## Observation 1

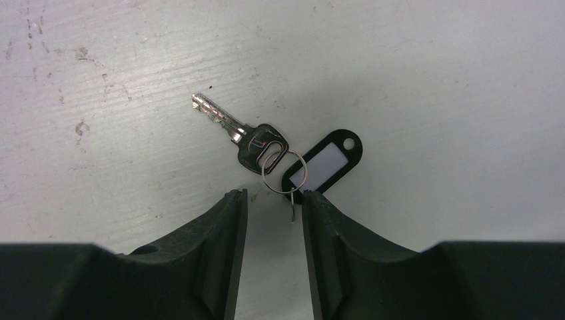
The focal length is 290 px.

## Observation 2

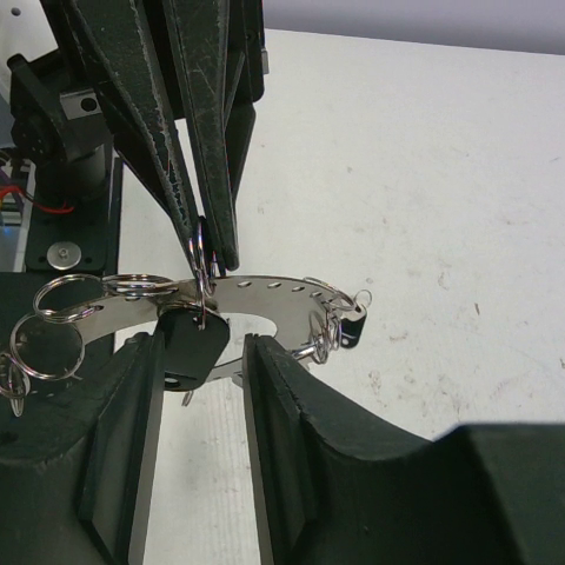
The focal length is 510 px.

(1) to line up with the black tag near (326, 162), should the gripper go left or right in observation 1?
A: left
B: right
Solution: B
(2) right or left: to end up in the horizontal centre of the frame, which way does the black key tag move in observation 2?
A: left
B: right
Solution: B
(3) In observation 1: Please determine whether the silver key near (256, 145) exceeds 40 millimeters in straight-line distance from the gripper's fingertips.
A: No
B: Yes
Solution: A
